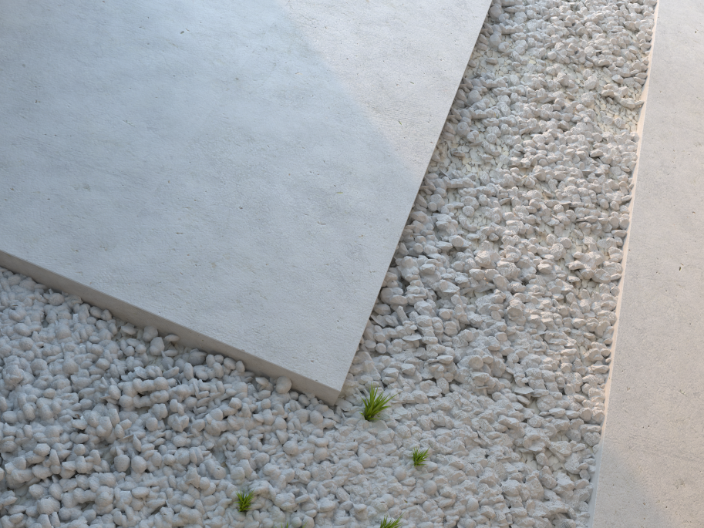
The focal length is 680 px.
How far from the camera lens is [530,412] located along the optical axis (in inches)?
83.4

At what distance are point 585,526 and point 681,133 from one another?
6.45 feet

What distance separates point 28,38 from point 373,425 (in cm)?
177

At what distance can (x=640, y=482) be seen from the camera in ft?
6.69

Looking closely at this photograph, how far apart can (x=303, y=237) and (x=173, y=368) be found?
0.60 m

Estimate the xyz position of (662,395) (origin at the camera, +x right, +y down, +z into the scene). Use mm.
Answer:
(1044, 442, 2249)

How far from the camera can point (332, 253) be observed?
2.19m

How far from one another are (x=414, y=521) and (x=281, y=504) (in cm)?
38

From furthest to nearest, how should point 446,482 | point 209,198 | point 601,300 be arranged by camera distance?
1. point 601,300
2. point 209,198
3. point 446,482

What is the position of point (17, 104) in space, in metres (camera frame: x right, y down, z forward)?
(-1.07, -0.51, 2.25)

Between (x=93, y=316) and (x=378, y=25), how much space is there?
1.73 m

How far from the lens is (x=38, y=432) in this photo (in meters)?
1.71

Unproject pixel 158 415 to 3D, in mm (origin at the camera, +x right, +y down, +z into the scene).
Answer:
(-527, 413, 1827)

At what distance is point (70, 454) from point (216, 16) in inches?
69.5

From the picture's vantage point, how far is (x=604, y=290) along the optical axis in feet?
8.21

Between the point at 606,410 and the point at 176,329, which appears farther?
the point at 606,410

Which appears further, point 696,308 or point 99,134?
point 696,308

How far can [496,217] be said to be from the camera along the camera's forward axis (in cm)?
259

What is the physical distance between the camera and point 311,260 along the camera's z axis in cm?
216

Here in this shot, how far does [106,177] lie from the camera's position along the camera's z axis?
2.16 m

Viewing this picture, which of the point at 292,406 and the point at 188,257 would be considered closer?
the point at 292,406

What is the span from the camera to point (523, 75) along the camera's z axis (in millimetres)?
3174

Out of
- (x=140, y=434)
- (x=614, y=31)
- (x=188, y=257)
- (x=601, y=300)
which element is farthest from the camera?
(x=614, y=31)
